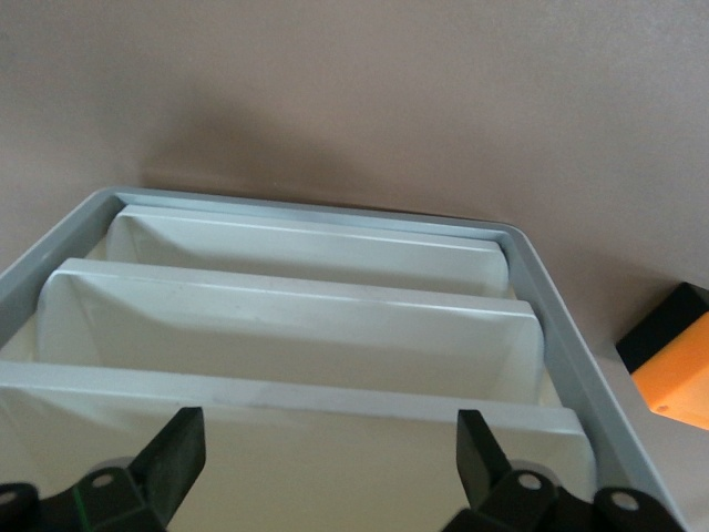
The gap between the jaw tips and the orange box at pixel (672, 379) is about 0.261 meters.
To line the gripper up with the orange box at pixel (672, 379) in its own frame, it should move 0.227 meters right and 0.024 meters down.
